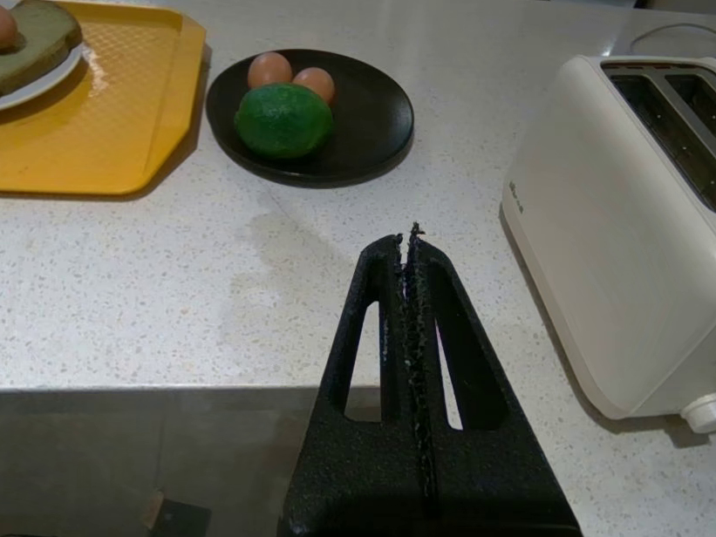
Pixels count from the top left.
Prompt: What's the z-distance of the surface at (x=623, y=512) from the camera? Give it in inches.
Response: 14.1 in or so.

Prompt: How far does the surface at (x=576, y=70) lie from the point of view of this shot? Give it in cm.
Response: I'd say 38.6 cm.

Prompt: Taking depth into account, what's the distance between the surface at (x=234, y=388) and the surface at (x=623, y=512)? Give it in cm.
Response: Around 26.6 cm.

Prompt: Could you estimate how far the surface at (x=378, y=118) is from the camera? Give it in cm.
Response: That's 56.7 cm.

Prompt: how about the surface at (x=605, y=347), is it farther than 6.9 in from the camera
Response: Yes.

